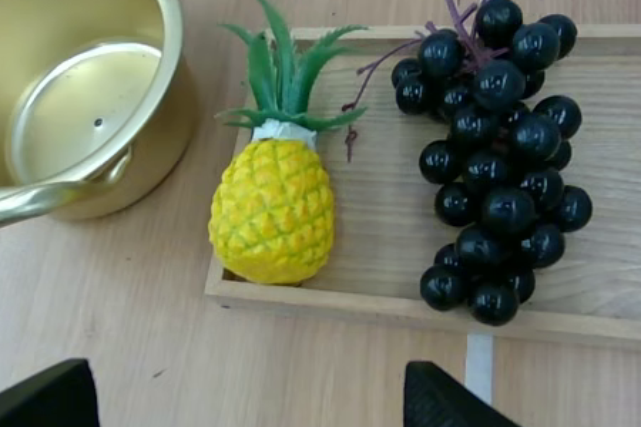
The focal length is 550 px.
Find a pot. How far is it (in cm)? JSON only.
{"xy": [46, 100], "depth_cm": 36.6}
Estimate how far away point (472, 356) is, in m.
0.259
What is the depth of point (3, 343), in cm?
31.3
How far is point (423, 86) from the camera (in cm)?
26.4
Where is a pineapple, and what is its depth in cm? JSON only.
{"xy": [271, 221], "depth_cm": 23.2}
